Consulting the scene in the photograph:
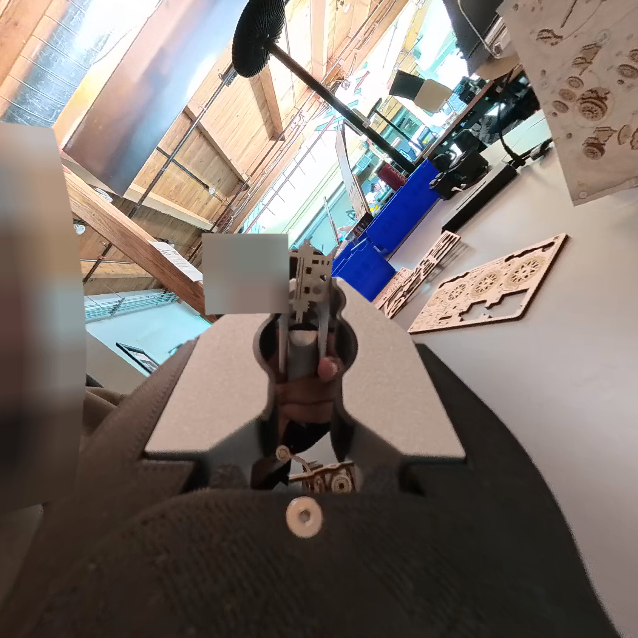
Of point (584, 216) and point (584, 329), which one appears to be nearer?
point (584, 329)

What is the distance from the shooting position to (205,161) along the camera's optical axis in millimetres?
4742

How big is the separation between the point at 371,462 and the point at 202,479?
3.7 cm

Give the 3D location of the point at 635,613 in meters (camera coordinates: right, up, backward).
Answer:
(0.096, -0.089, -0.101)

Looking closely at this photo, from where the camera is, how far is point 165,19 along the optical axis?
6.586ft

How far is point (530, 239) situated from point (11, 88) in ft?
8.131

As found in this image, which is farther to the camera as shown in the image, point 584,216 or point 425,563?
point 584,216

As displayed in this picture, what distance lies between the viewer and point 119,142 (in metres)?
2.116

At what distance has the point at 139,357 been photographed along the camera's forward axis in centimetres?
99.7

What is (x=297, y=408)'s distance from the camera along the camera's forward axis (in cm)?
25.0

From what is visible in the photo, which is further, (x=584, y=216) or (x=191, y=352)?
(x=584, y=216)

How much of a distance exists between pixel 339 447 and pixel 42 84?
8.056 feet

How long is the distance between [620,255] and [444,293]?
0.609 feet

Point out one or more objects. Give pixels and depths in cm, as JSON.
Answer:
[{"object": "part-built model", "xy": [328, 478], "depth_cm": 20.6}]

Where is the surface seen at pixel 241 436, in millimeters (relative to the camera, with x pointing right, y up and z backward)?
(-18, -26, -68)

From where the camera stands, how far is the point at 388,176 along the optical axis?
1147 millimetres

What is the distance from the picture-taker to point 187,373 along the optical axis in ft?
0.267

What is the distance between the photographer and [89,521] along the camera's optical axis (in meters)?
0.052
